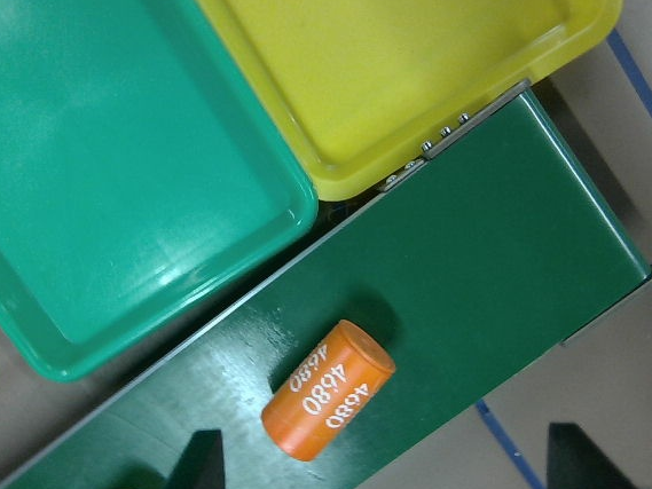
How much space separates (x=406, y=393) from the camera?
0.359 meters

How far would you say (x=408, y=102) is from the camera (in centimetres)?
39.5

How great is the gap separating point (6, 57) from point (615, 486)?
1.461 ft

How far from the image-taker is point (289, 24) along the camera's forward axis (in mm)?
387

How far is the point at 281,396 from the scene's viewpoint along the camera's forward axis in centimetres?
34.6

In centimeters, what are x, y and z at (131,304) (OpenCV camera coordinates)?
(-15.1, 4.6, 41.9)

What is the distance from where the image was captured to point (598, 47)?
0.388 meters

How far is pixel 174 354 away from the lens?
1.172 feet

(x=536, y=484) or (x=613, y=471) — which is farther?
(x=536, y=484)

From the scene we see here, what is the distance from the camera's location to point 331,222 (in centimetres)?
40.9

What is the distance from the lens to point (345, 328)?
0.342m

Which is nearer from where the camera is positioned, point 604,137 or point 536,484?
point 604,137

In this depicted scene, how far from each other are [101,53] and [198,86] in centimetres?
7.3

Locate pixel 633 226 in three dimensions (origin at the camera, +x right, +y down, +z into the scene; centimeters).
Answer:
(23.9, -1.4, 40.8)

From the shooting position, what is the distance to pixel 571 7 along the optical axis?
37.7cm

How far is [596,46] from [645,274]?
173mm

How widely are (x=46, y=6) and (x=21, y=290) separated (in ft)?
0.688

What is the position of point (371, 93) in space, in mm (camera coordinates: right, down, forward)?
(34, -112, 394)

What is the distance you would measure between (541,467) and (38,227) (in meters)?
0.446

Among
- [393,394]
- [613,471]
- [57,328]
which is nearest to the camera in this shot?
[613,471]

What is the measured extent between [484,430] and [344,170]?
24.2 centimetres

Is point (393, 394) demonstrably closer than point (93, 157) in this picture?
Yes

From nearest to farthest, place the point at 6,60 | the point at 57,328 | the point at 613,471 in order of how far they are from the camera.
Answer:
the point at 613,471, the point at 6,60, the point at 57,328
